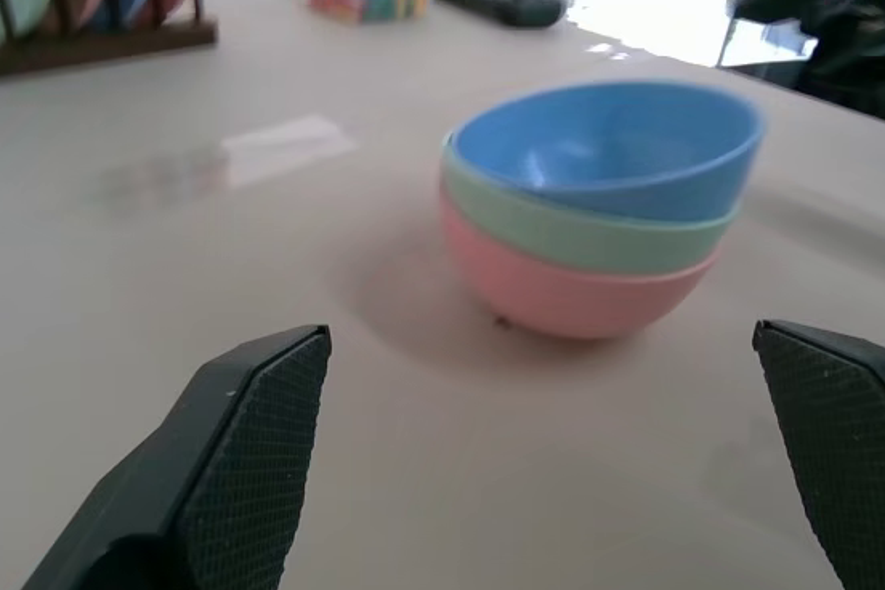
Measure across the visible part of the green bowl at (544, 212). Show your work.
Actual size: about 11.1 cm
Opposite edges: (447, 190), (711, 252)
Size in pixels = sqrt((711 - 447)^2 + (252 - 190)^2) = 271 px
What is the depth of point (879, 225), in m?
0.448
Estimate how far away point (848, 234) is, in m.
0.429
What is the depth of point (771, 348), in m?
0.098
